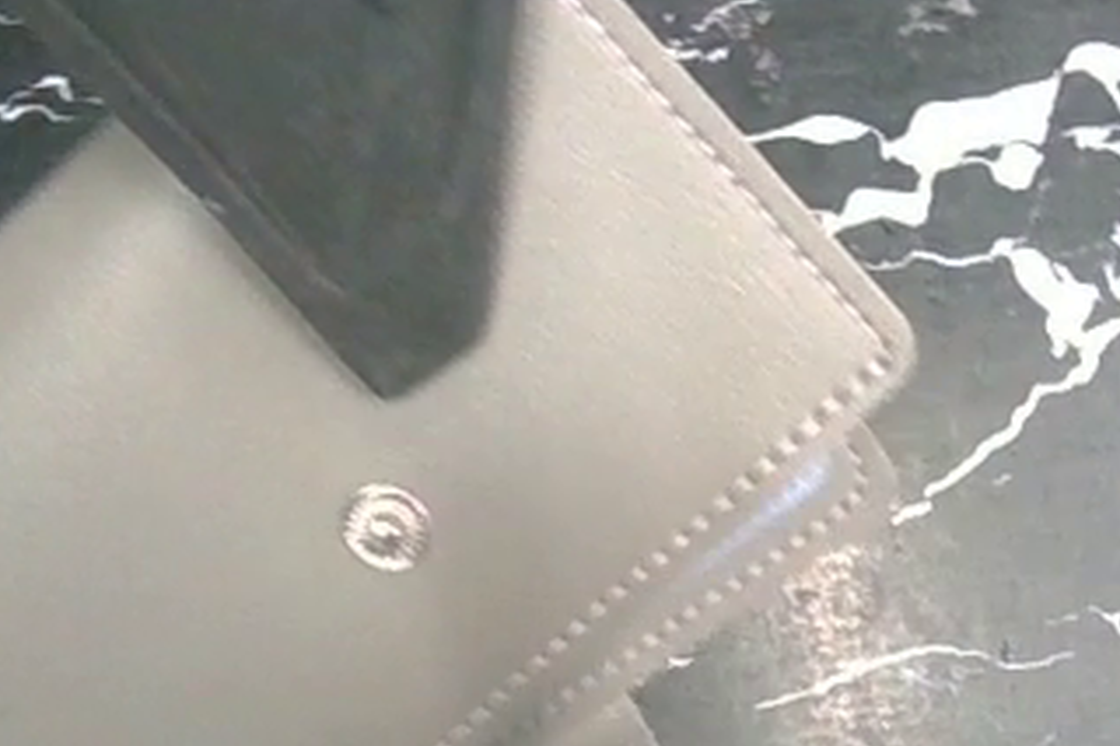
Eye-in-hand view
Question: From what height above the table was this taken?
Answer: 26 centimeters

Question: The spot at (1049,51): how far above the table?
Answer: 0 centimeters

